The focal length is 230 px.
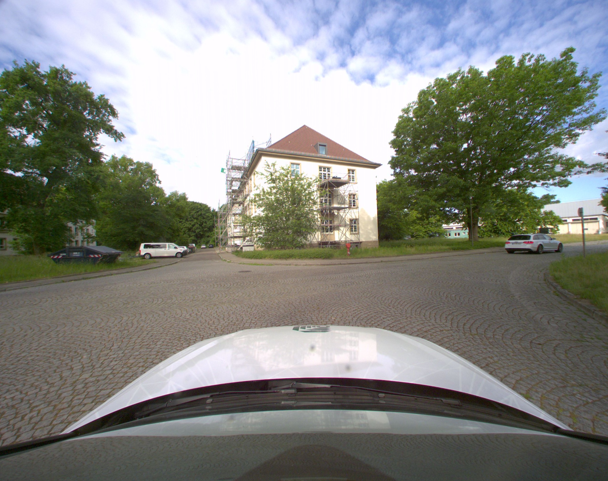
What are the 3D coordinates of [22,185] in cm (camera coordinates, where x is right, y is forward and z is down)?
(-3473, 2769, -639)

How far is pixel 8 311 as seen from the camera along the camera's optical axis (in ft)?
18.7

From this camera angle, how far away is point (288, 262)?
53.3ft

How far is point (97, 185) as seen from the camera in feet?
91.1

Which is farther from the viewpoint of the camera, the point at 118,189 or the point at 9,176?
the point at 118,189

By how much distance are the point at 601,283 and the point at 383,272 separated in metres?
5.87

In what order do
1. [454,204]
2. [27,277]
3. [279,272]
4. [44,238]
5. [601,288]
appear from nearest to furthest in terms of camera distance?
[601,288]
[279,272]
[27,277]
[454,204]
[44,238]

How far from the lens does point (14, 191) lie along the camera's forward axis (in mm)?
24311

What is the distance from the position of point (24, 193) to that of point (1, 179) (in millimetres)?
4615

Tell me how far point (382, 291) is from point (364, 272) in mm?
3676

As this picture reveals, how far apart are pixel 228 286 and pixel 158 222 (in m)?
41.8

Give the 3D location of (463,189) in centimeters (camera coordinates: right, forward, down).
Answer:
(1676, 2461, -532)

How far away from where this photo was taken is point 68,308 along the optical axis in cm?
568

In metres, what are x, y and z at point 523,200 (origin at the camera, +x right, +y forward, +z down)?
(22.57, 23.80, -3.99)

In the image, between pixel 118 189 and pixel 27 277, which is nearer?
pixel 27 277

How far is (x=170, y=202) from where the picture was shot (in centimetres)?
5114

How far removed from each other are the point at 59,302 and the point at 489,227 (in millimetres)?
57392

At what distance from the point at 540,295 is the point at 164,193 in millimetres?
58963

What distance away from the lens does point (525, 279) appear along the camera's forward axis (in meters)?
7.74

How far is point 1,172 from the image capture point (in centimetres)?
2321

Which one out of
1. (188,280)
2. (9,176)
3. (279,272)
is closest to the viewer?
(188,280)

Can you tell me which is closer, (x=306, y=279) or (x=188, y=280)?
(x=306, y=279)

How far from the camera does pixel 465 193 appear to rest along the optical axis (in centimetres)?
2347
